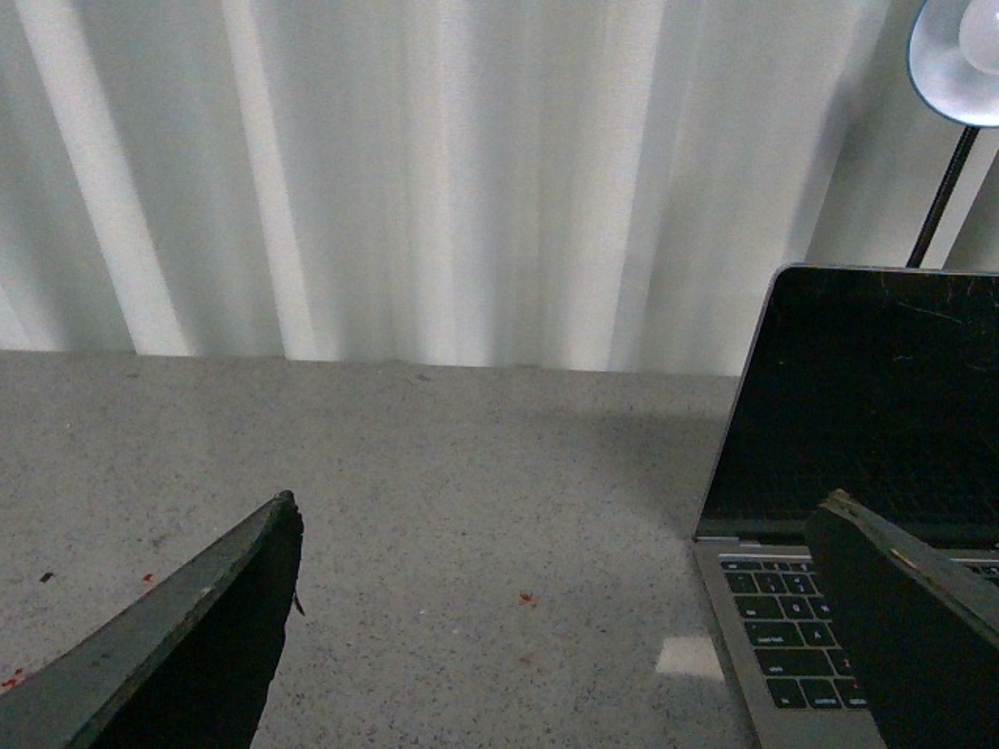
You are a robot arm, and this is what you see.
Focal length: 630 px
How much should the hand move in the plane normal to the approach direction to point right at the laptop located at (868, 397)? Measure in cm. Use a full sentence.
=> The in-plane displacement from the gripper axis to the laptop located at (868, 397) amounts to 21 cm right and 12 cm down.
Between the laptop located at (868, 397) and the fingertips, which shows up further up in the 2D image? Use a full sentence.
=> In the 2D image, the laptop located at (868, 397) appears further up.
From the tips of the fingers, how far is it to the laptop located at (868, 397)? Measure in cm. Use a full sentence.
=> Measured from the fingertips, the laptop located at (868, 397) is 34 cm away.
